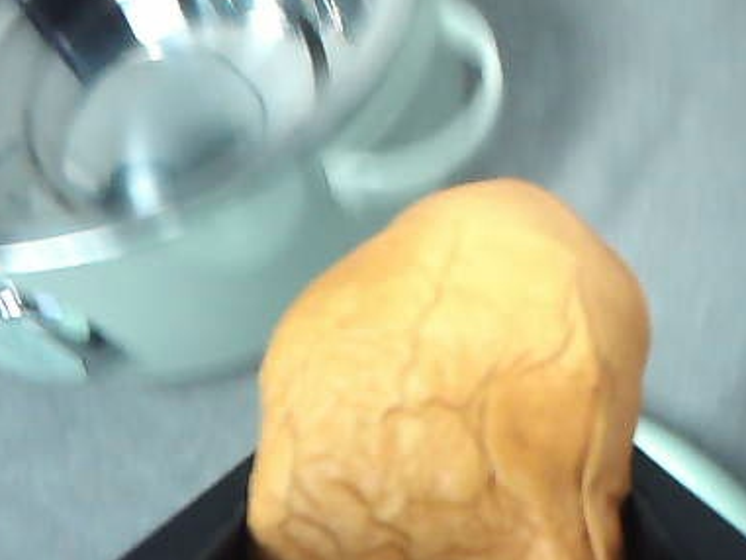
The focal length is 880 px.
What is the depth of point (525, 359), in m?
0.095
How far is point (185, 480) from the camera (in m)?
0.361
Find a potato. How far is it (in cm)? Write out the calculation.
Pixel: (447, 463)
Edge pixels: (258, 447), (628, 477)
Size in pixels = sqrt((628 - 258)^2 + (477 - 447)^2) = 371 px
Real size ≈ 4.2 cm
Depth = focal length * real size / size in pixels = 880 * 4.2 / 371 = 10.0 cm
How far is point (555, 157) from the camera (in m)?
0.400
